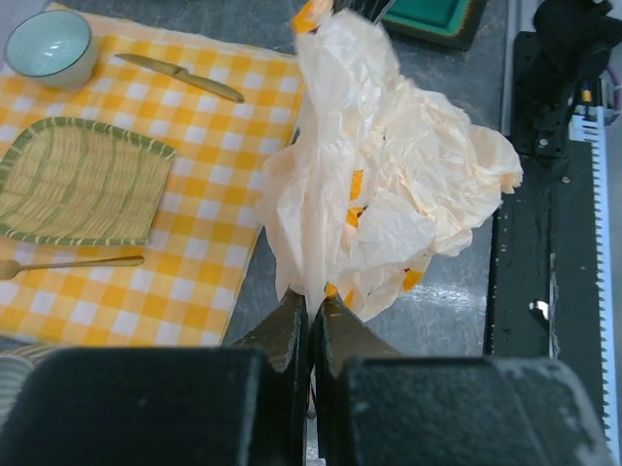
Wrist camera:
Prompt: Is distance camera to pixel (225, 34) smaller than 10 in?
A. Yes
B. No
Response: B

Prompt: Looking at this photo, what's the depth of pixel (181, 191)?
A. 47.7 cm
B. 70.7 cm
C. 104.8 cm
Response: A

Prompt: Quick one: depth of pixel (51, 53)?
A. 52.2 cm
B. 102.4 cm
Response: A

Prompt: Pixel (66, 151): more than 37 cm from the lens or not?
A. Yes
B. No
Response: A

